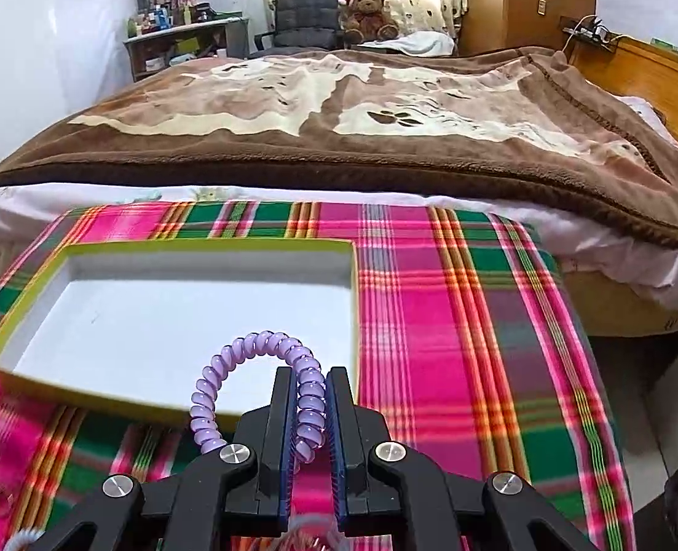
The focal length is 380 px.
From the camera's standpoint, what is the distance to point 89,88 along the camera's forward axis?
1.60 metres

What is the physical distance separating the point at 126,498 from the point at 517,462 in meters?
0.21

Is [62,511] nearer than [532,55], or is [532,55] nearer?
[62,511]

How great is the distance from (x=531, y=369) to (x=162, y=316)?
0.28 metres

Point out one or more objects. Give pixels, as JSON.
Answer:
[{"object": "lilac spiral hair tie", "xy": [249, 355]}, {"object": "white coil tie", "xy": [18, 546]}]

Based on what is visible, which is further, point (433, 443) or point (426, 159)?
point (426, 159)

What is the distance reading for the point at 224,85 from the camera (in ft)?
3.57

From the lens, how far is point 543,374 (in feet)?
0.77

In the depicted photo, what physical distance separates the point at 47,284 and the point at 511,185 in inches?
22.51

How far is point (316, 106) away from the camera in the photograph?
915 millimetres

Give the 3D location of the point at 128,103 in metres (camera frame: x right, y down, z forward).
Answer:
(-0.582, -0.494, 0.869)

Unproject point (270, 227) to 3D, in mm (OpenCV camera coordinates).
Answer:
(-67, -48, 366)

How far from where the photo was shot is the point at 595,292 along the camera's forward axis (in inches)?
21.70

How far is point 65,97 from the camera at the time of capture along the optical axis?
56.08 inches

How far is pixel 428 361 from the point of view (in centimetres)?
24.8

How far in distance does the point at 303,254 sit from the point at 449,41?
2327 millimetres

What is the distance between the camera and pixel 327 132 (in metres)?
0.69

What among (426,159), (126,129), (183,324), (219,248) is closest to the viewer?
(183,324)
